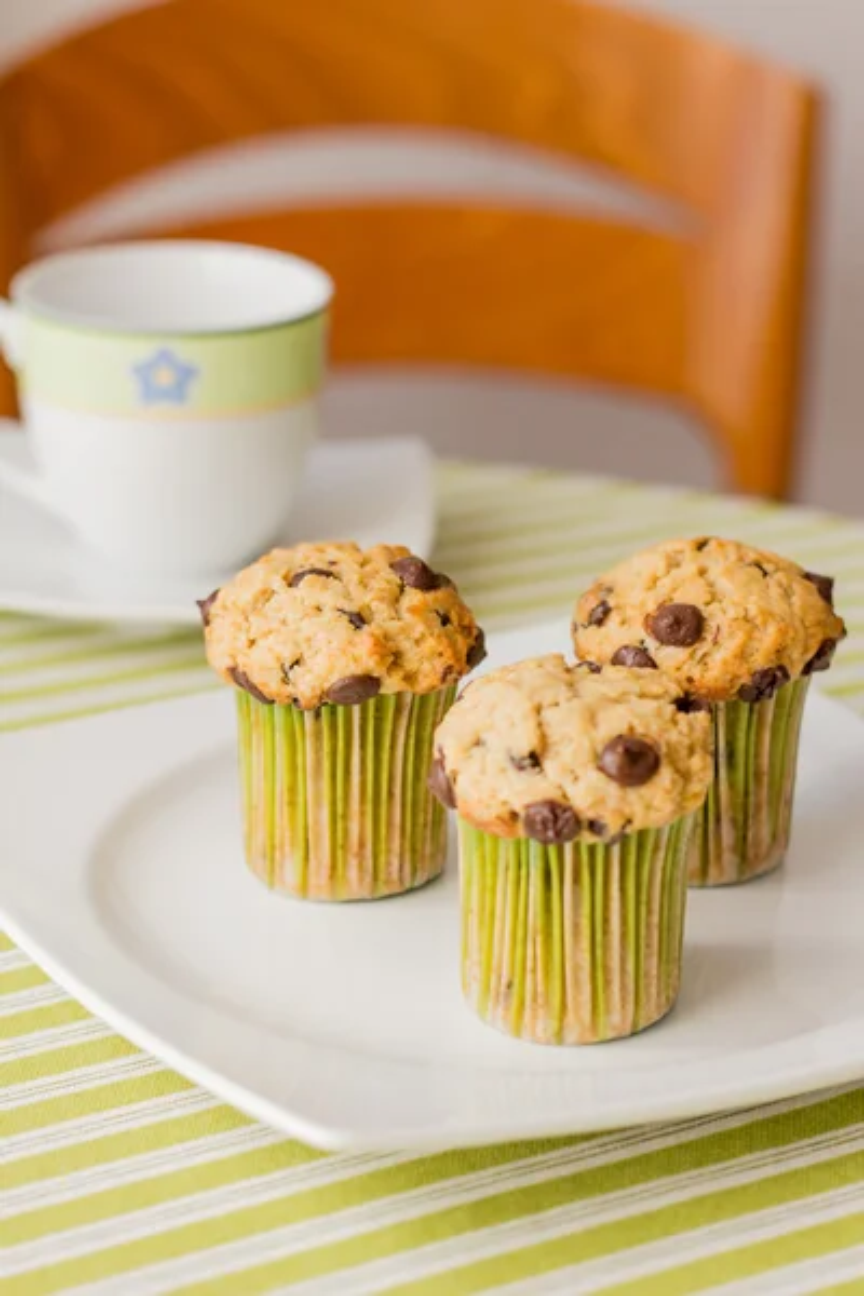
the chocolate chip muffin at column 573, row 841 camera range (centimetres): 60
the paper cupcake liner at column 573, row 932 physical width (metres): 0.05
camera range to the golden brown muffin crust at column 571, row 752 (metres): 0.60
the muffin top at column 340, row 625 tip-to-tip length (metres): 0.06
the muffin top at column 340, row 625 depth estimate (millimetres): 664
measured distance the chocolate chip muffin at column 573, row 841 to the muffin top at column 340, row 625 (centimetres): 9
